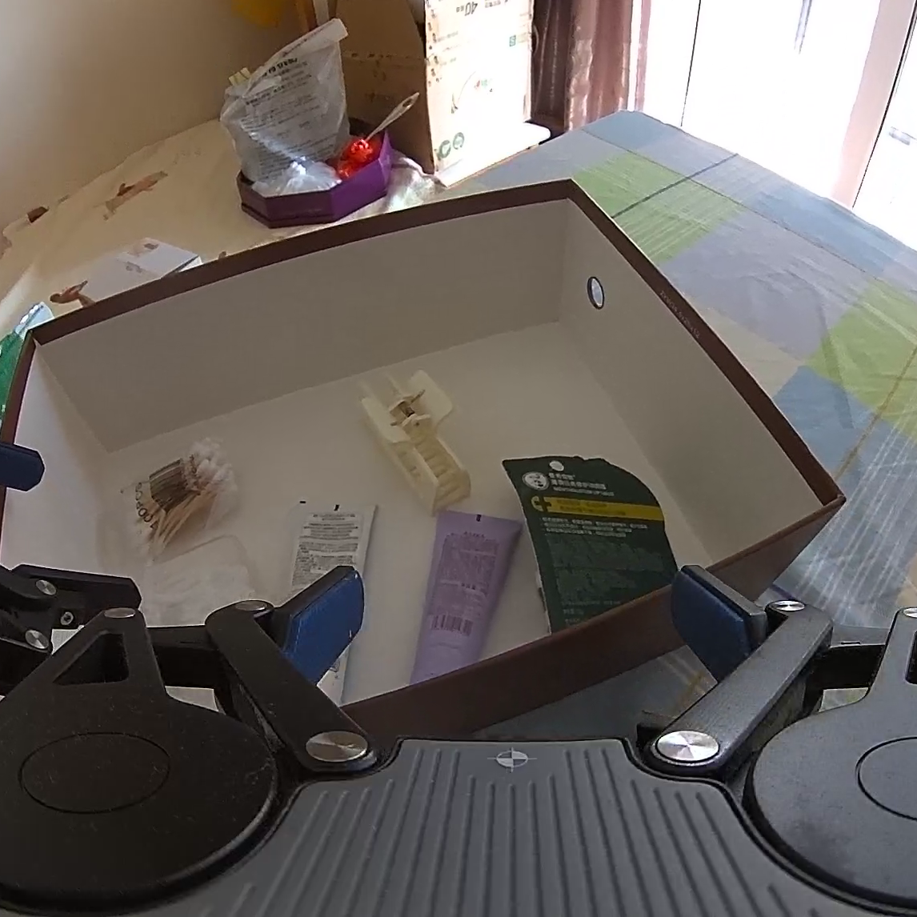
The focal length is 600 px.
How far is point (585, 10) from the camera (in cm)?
128.4
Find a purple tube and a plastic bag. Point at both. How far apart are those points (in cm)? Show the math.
Purple tube: at (470, 546), depth ≈ 31.1 cm
Plastic bag: at (283, 117), depth ≈ 100.5 cm
Gap in the image plane ≈ 80.5 cm
Depth gap = 100.5 - 31.1 = 69.4 cm
Distance = sqrt(gap in the image plane^2 + depth gap^2) = sqrt(80.5^2 + 69.4^2) = 106.3 cm
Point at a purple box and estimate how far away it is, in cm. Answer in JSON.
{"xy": [310, 207], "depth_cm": 98.9}
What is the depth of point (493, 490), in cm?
34.3
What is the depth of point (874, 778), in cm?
4.6
